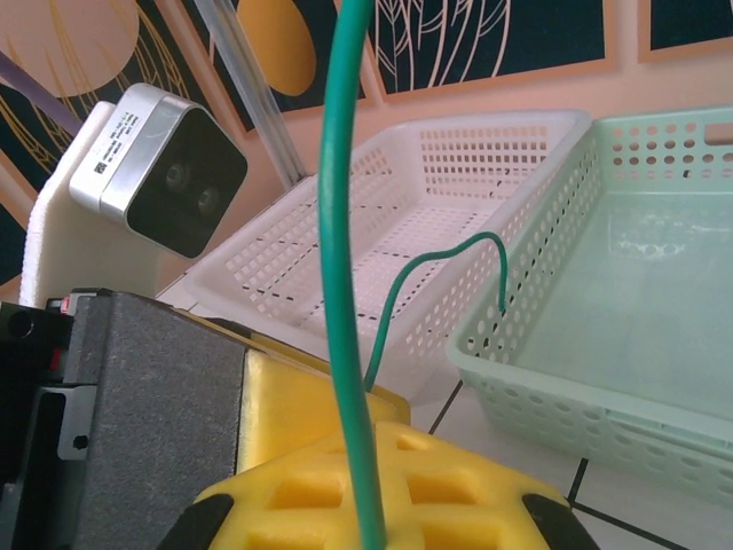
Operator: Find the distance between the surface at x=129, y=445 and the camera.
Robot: 87 millimetres
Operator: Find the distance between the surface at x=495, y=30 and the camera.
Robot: 538 millimetres
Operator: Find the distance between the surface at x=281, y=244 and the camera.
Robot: 491 millimetres
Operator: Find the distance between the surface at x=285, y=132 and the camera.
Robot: 872 millimetres
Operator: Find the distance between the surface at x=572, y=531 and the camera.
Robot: 55 millimetres
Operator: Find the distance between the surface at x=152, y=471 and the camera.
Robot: 85 millimetres
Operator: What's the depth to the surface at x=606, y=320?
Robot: 350 millimetres
